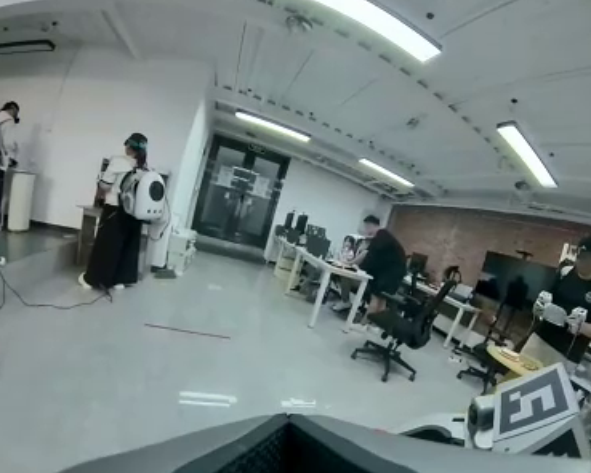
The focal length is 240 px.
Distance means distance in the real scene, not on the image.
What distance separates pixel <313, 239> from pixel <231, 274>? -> Around 60.7 inches
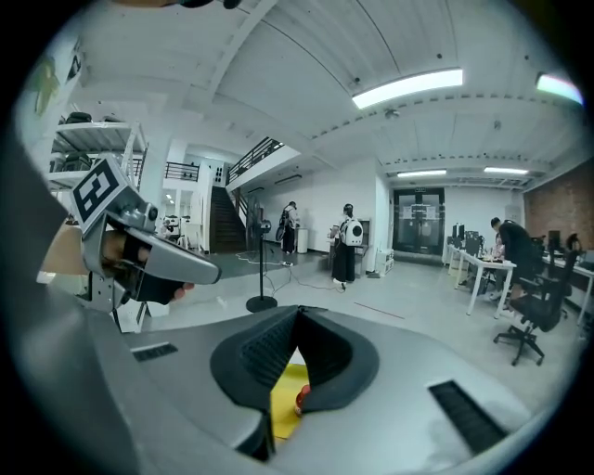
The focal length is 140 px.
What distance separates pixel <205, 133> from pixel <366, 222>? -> Around 335.2 inches
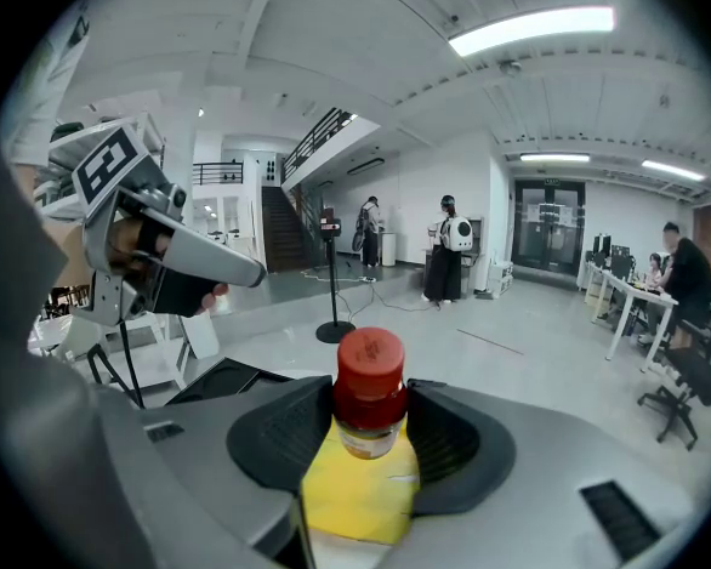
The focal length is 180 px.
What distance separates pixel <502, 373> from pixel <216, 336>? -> Around 105.8 inches
